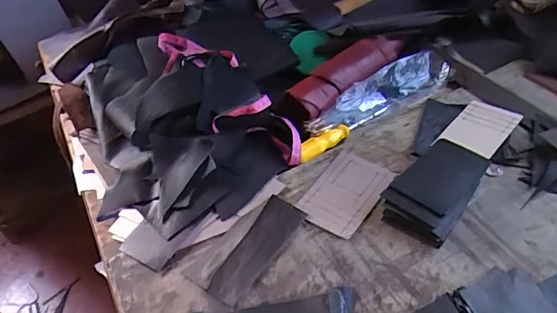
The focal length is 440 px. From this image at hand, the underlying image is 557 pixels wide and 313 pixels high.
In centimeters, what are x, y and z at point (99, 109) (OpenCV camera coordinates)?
(-30.4, -7.9, 75.6)

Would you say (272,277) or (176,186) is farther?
(176,186)

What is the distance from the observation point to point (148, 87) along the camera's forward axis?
74.4 cm

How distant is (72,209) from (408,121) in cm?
131.4

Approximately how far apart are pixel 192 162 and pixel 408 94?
0.391 m

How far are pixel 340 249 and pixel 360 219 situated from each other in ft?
0.175

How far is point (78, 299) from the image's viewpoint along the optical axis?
1.510m

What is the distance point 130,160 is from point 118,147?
0.052m

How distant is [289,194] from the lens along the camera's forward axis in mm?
628

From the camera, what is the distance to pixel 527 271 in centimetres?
51.3

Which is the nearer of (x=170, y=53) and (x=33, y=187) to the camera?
(x=170, y=53)

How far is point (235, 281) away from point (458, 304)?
247 millimetres

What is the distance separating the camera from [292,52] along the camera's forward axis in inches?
32.63

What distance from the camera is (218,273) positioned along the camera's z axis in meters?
0.539

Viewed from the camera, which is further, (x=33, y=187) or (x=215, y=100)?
(x=33, y=187)

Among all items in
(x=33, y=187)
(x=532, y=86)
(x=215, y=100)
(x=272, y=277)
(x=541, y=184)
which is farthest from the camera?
(x=33, y=187)

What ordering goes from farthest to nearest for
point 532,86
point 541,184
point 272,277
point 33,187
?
1. point 33,187
2. point 532,86
3. point 541,184
4. point 272,277

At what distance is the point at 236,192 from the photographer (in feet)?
2.049

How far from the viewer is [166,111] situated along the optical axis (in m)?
0.719

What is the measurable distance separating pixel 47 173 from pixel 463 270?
58.81 inches

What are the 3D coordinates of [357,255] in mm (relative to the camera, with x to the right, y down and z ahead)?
(97, 121, 542)

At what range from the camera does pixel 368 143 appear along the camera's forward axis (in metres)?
0.684

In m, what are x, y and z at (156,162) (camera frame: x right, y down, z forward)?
(-0.180, 0.009, 0.658)
